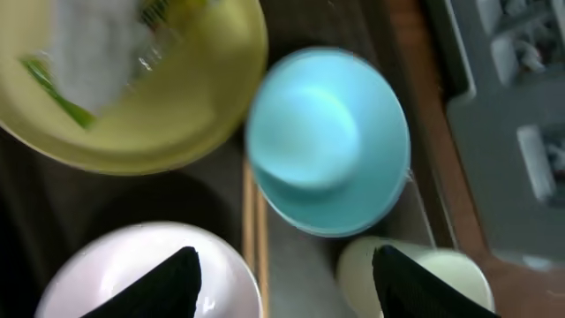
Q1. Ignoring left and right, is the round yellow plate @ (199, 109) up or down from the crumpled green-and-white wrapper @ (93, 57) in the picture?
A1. Down

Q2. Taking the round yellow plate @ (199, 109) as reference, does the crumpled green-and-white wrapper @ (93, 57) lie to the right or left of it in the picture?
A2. Left

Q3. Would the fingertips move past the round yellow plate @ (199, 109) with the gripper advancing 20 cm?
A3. Yep

